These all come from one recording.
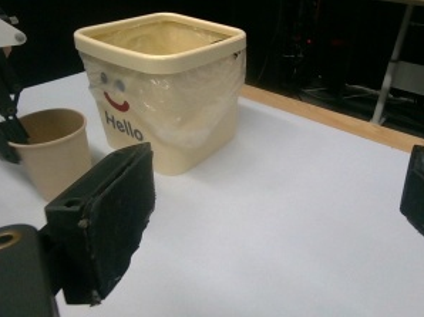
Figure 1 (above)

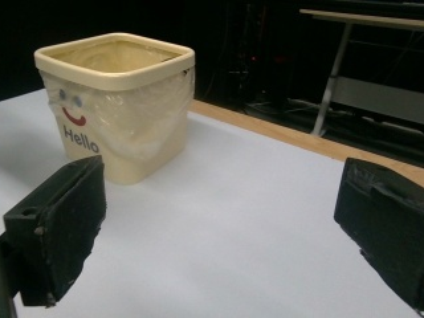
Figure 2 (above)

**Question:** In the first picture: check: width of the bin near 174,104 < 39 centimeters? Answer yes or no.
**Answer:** yes

